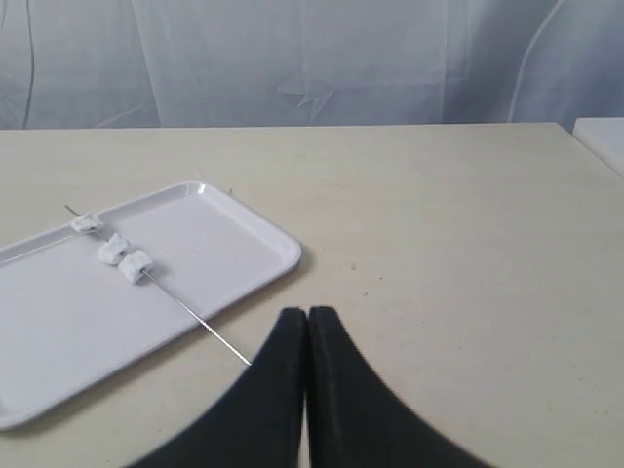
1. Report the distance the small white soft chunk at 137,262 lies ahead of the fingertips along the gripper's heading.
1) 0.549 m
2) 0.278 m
2
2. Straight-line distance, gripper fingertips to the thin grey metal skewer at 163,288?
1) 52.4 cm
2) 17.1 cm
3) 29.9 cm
3
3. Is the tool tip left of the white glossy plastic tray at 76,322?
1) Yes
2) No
2
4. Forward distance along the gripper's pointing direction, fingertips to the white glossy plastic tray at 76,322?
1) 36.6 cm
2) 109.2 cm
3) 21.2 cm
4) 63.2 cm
3
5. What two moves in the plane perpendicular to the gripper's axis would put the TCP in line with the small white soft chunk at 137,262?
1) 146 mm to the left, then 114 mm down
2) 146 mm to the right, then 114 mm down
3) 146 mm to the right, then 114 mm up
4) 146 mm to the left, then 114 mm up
1
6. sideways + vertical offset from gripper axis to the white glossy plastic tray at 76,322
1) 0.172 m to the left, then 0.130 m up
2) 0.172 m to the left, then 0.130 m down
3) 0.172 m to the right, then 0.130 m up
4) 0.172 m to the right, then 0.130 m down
2
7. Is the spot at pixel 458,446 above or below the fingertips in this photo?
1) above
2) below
2
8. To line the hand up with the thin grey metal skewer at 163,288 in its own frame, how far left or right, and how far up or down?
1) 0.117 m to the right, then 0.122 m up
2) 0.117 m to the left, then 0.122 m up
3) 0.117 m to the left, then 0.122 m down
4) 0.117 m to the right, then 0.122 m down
3
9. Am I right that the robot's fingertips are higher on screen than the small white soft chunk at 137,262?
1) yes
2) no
2
